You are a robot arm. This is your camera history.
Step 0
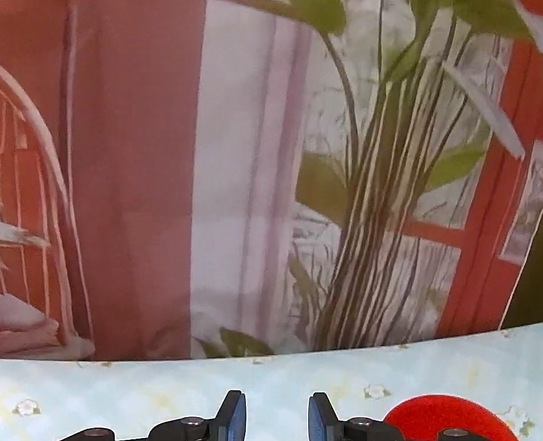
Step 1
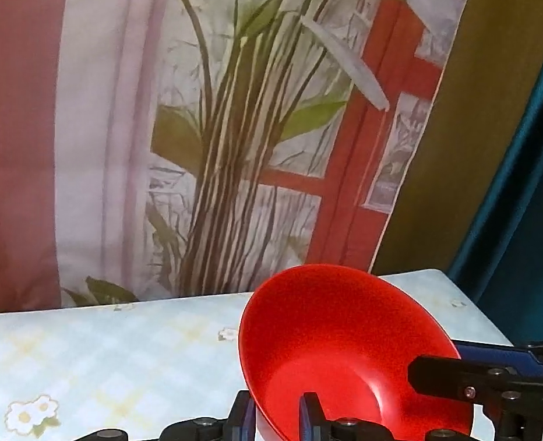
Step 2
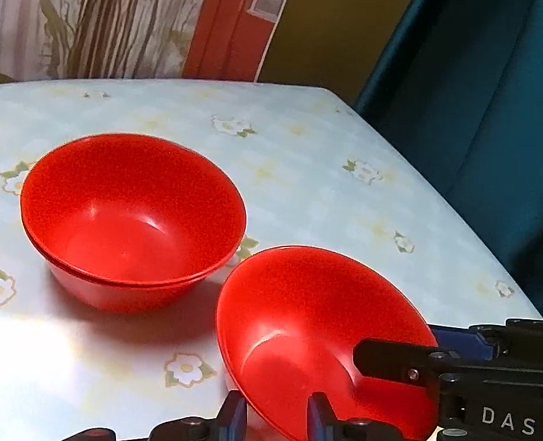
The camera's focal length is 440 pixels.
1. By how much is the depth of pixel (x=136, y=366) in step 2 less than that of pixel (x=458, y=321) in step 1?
27.9 centimeters.
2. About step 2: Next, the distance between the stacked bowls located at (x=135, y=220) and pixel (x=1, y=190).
About 9.7 centimeters.
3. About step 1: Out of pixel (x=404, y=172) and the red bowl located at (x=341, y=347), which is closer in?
The red bowl located at (x=341, y=347).
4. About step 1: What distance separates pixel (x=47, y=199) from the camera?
About 37.0 centimeters.
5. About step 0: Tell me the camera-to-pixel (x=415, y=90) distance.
About 34.8 centimeters.
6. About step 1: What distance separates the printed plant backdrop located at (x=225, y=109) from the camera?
About 38.5 centimeters.
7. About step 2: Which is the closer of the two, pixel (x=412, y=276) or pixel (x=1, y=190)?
Pixel (x=1, y=190).
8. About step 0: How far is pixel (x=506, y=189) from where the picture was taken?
About 40.4 centimeters.
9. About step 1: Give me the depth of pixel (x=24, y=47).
About 29.2 centimeters.
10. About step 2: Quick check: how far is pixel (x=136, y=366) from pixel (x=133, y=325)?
About 2.4 centimeters.
